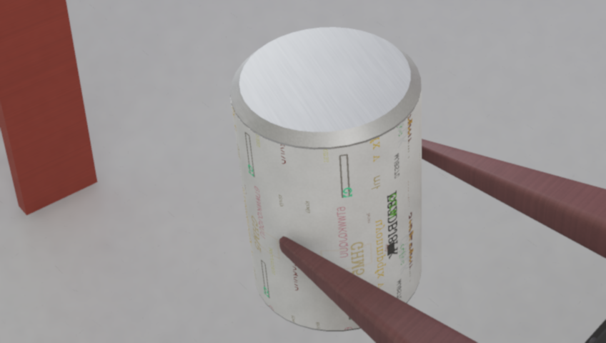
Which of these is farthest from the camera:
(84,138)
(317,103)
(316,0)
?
(316,0)

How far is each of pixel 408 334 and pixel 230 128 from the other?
213.0 cm

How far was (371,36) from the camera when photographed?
48.7cm

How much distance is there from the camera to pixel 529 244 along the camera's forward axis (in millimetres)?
2273

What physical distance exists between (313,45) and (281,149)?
0.184 ft

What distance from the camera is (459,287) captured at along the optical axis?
2.193 metres

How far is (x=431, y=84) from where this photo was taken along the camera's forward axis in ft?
8.695

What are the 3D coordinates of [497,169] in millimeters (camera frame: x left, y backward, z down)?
(-79, -496, -1)

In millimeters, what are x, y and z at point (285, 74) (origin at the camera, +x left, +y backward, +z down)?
(7, -472, -37)

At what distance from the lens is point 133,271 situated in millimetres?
2240

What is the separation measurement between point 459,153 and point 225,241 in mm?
1806

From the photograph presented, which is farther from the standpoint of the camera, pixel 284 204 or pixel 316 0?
pixel 316 0

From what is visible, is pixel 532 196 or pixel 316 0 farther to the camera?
pixel 316 0

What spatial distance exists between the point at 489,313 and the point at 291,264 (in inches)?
66.90

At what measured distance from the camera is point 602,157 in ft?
8.056

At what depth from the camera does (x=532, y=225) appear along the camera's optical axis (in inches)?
90.97

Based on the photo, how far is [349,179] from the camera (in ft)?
1.496

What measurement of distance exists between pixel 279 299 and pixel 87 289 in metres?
1.745

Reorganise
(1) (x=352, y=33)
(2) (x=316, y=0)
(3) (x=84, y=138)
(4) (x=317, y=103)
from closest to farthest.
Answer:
(4) (x=317, y=103) → (1) (x=352, y=33) → (3) (x=84, y=138) → (2) (x=316, y=0)

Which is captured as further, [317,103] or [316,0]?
[316,0]

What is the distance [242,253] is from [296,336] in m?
0.229

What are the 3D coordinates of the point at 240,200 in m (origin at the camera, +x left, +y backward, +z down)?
(0.122, -2.380, 0.056)

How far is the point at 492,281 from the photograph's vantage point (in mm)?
2202
